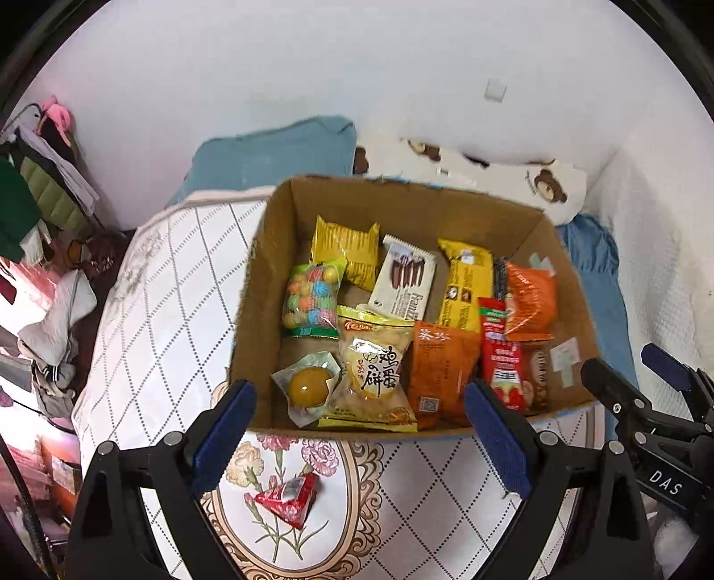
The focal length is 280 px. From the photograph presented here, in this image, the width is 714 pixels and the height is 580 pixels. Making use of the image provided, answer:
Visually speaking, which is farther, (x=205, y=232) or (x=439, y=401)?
(x=205, y=232)

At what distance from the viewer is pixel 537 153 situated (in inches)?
33.64

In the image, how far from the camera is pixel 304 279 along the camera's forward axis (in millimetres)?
280

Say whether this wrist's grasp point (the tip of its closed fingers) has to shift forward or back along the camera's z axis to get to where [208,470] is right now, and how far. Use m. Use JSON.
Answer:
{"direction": "back", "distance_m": 0.067}

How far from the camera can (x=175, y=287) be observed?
0.990 ft

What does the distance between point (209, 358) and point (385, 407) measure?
0.194 m

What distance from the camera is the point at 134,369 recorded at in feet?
0.817

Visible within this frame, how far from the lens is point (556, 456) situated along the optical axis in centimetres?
5.5

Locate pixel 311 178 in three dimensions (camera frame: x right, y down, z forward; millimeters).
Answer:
(-49, -127, 260)

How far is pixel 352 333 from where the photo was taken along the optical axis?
0.257m

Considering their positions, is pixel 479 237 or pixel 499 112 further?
pixel 499 112

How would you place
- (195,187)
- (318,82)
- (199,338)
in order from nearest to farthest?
(199,338)
(318,82)
(195,187)

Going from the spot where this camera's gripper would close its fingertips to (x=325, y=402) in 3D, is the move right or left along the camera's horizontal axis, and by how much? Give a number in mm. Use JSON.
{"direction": "left", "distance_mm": 30}

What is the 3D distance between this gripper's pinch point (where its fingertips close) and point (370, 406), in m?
0.109

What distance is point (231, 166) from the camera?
2.878ft

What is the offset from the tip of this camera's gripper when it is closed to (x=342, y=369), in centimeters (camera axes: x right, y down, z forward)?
(-1.7, 3.0, 12.7)

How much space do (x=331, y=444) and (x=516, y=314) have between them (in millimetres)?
230

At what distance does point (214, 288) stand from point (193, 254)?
0.248 ft

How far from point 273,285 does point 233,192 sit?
0.822 ft

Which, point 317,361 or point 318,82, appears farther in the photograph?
point 318,82

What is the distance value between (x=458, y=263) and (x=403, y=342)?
12.0 centimetres

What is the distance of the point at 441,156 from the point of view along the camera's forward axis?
90.6cm

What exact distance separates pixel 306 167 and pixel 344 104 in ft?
0.955

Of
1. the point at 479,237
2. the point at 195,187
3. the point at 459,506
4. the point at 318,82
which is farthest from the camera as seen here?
the point at 195,187

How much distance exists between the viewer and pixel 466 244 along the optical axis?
0.334m

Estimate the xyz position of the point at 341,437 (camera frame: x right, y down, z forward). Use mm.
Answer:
(-11, 83, 155)

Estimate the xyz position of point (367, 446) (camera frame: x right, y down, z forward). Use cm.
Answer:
(0.7, 14.2, 24.3)
